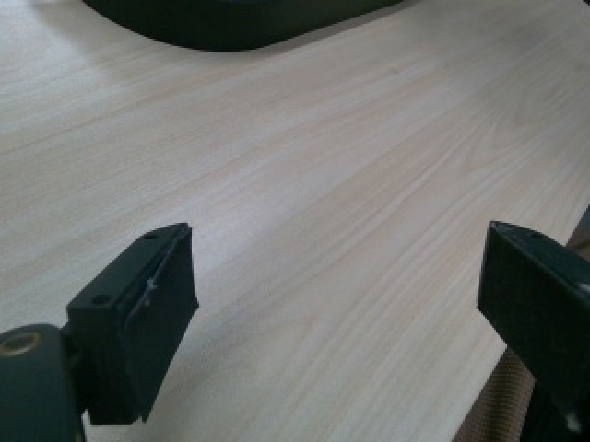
The distance between the lens and pixel (x=19, y=166) is one hundred forty-eight millimetres.
Between pixel (x=259, y=216) and pixel (x=581, y=271), the one closer to the camera is pixel (x=581, y=271).
From the camera, pixel (x=351, y=43) is more distant than pixel (x=290, y=275) by ninety-nine millimetres.
Measured in 3D, the distance from pixel (x=290, y=275) to pixel (x=351, y=43) is one hundred seventy-six millimetres.
The distance between the lens and pixel (x=430, y=56) is two hundred ninety millimetres.
The photo places pixel (x=428, y=288) at a depth of one hundred eighty-three millimetres.
A string stretched from pixel (x=428, y=288) to pixel (x=259, y=216) would measure eighty-four millimetres.
